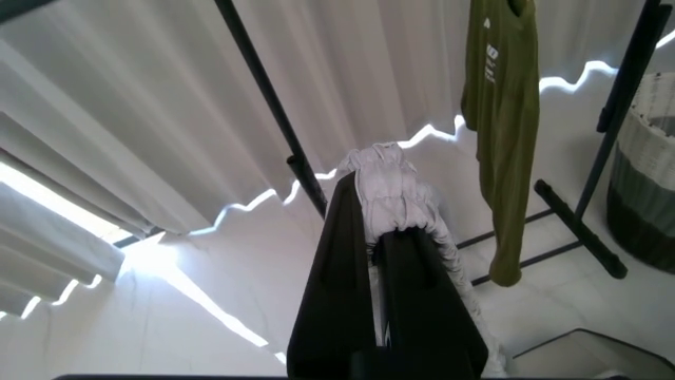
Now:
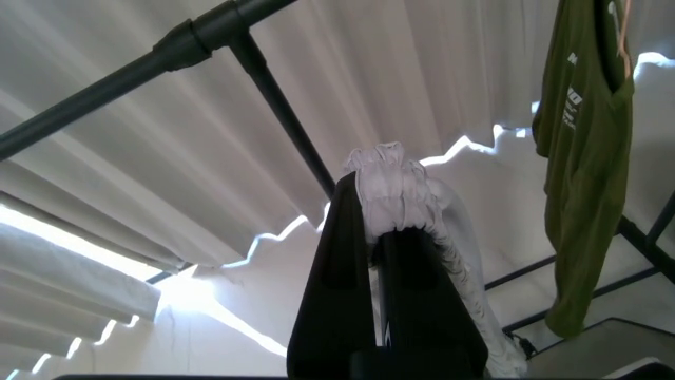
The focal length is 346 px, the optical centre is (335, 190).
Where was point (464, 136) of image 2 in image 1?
[429, 125]
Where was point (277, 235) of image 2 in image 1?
[245, 206]
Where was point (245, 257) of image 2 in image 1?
[212, 225]
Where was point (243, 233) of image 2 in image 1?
[213, 202]
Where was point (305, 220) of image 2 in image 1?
[274, 193]
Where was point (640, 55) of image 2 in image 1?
[587, 63]
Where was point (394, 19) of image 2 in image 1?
[365, 1]
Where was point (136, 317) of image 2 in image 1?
[98, 277]
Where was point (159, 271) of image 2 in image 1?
[127, 235]
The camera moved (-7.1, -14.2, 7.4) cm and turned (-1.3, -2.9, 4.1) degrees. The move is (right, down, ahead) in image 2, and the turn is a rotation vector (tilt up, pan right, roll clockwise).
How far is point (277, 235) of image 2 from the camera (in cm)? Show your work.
Same point in image 1: (245, 206)
Lens distortion: small
Without the rotation = (245, 206) rotated by (1.3, 2.9, -4.1) degrees = (265, 204)
Parallax in y = 204 - 235 = -31 px
Pixels from centre = 204 - 190 = 14 px
Depth = (focal length * move down - pixels from centre * move ahead) / parallax = (346 * (-14.2) - 14 * 7.4) / (-31) = (-4913.2 - 103.6) / (-31) = -5016.8 / (-31) = 161.8 cm
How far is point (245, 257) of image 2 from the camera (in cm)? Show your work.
Same point in image 1: (212, 225)
Lens distortion: small
Without the rotation = (212, 225) rotated by (1.3, 2.9, -4.1) degrees = (234, 225)
Parallax in y = 225 - 257 = -32 px
Pixels from centre = 225 - 190 = 35 px
Depth = (focal length * move down - pixels from centre * move ahead) / parallax = (346 * (-14.2) - 35 * 7.4) / (-32) = (-4913.2 - 259) / (-32) = -5172.2 / (-32) = 161.6 cm
